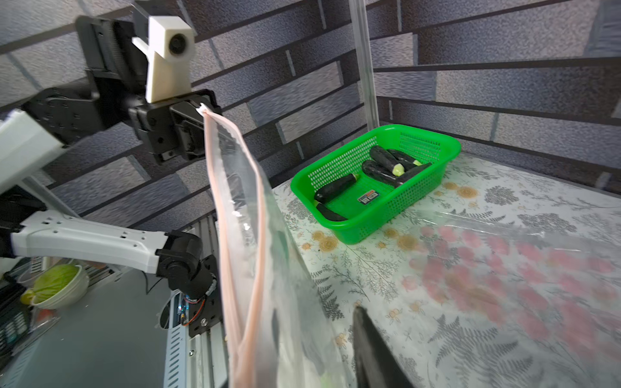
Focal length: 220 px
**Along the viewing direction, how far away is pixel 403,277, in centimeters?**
39.9 cm

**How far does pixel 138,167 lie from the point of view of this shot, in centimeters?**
62.6 cm

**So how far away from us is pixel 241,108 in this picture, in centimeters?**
68.2 cm

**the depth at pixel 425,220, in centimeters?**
48.1 cm

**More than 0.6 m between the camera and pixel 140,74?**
no

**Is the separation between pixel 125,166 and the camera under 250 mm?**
no

